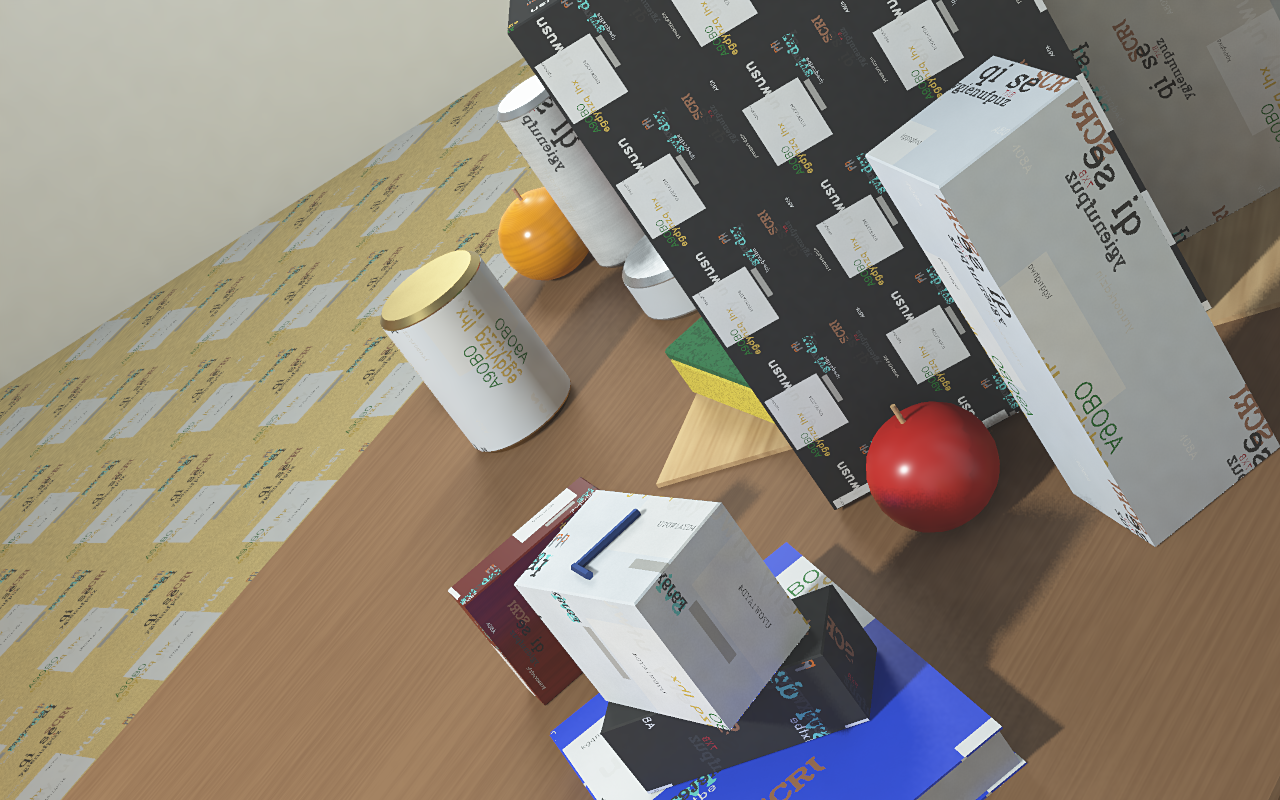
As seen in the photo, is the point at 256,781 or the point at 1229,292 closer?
the point at 1229,292

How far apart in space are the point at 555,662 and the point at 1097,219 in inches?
14.68

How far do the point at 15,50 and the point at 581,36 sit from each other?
3.822 metres

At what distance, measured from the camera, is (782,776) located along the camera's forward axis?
86.1 cm

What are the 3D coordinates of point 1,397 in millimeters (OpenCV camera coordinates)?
(-1446, -6, 4755)

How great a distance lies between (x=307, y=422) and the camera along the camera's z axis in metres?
3.566

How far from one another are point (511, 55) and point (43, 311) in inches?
47.89

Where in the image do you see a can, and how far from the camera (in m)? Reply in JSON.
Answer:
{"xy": [569, 173], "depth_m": 1.391}

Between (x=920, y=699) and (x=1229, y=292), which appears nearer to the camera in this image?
(x=920, y=699)

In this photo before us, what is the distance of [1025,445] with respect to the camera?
3.247ft

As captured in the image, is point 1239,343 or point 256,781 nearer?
point 1239,343

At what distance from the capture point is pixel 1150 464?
86.3 centimetres

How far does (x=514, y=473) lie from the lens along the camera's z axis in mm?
1274

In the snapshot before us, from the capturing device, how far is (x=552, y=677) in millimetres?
1045

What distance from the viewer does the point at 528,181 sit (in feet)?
12.769

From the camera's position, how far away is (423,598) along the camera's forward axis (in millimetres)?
1213

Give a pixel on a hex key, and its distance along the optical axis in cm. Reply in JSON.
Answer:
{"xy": [603, 545], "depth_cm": 84.7}

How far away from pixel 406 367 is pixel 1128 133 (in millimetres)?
2569

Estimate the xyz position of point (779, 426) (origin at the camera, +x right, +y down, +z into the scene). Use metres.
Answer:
(0.067, 0.013, 1.008)
